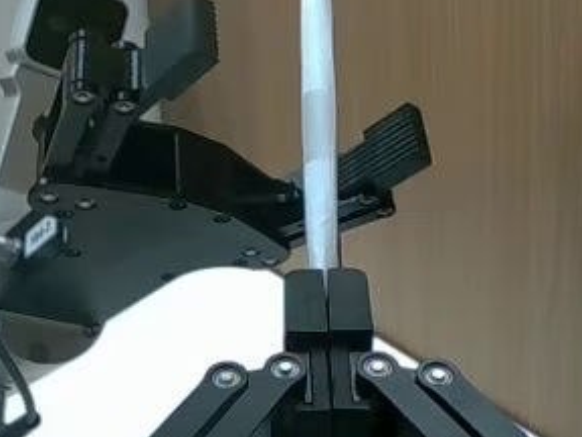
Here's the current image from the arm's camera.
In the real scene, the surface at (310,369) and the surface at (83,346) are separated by 176 mm, point to point.
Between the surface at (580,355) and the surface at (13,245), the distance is 381 mm.
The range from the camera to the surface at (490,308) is 580 mm.
